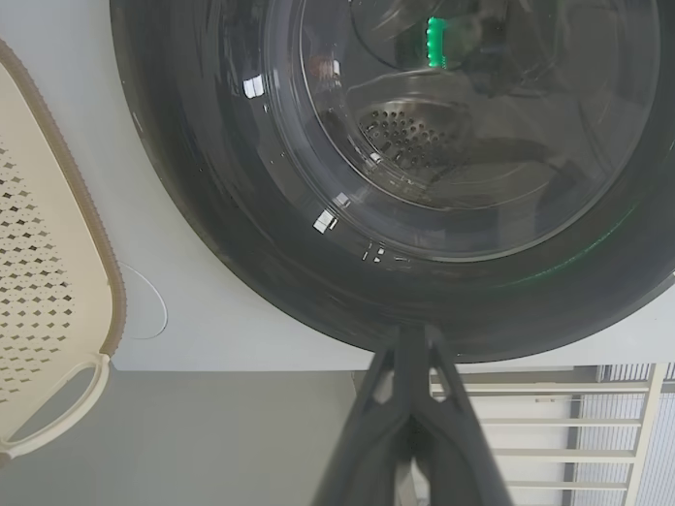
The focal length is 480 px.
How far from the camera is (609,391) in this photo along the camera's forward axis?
1.27m

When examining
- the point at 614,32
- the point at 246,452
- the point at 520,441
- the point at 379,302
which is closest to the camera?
the point at 614,32

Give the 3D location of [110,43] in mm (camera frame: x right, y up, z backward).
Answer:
(-170, 159, -386)

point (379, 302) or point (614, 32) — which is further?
point (379, 302)

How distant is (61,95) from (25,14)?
62 mm

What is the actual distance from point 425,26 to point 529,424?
4.540ft

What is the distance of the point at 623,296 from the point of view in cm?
34.3

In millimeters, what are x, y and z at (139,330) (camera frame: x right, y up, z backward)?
(-210, -84, -551)

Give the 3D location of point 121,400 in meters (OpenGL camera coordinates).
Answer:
(-0.263, -0.184, -0.634)

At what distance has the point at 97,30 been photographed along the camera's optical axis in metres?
0.38

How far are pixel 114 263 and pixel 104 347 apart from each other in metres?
0.07

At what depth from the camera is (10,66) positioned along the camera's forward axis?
37.4 cm

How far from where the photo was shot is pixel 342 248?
402 millimetres

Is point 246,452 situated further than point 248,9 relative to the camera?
Yes

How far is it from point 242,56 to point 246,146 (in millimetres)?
63

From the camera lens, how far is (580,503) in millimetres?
1548

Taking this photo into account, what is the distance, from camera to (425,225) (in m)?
0.41

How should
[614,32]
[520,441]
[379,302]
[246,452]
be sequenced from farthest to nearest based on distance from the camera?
[520,441] → [246,452] → [379,302] → [614,32]

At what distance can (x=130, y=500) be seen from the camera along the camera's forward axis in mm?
638

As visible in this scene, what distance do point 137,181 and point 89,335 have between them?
140 millimetres

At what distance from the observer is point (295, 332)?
504 mm

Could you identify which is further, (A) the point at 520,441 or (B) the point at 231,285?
(A) the point at 520,441

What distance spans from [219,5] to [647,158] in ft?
1.03
